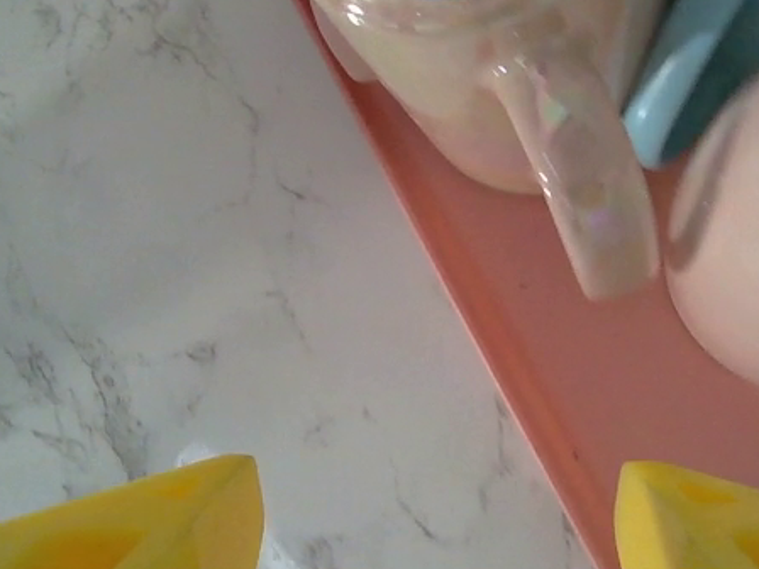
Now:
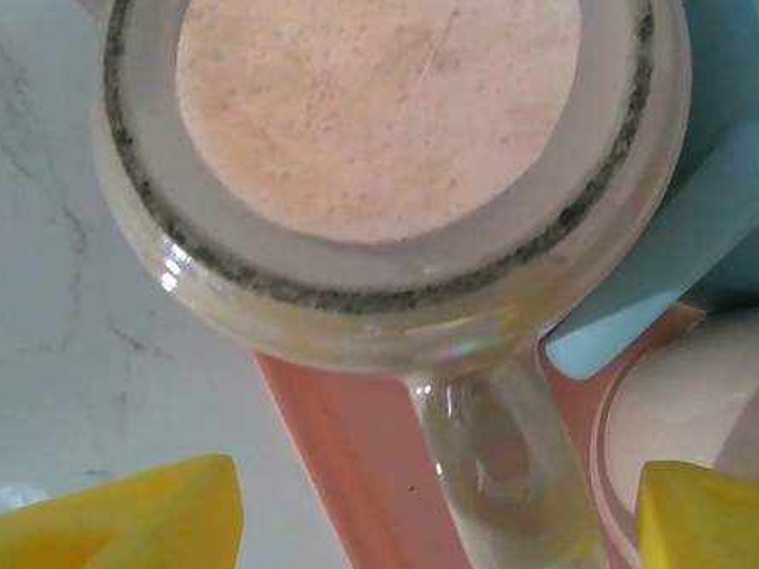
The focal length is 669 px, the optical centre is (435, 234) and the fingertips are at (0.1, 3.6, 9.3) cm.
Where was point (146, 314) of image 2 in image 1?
[305, 172]
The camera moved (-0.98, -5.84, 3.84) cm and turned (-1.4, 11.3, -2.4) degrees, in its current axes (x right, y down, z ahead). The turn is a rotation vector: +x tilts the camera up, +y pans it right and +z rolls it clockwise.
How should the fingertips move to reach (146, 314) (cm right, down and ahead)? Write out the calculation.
Same point in image 1: (305, 172)
Lens distortion: small
Corrected for the turn = (305, 172) rotated by (1.4, -11.3, 2.4) degrees = (163, 143)
Parallax in y = 143 - 314 = -171 px
Pixels from centre = 143 - 234 = -91 px
Depth = (focal length * move down - pixels from centre * move ahead) / parallax = (669 * (-5.84) - (-91) * 3.84) / (-171) = (-3906.96 - (-349.44)) / (-171) = -3557.52 / (-171) = 20.8 cm
Right of the camera = (x - centre x) * depth / focal length = (146 - 435) * 20.8 / 669 = -9.0 cm
Down from the camera = (y - centre y) * depth / focal length = (314 - 234) * 20.8 / 669 = 2.5 cm
From the fingertips = (right, down, depth) - fingertips = (-9.0, 2.5, 20.8) - (0.1, 3.6, 9.3) = (-9.1, -1.1, 11.5) cm
Between the fingers? no
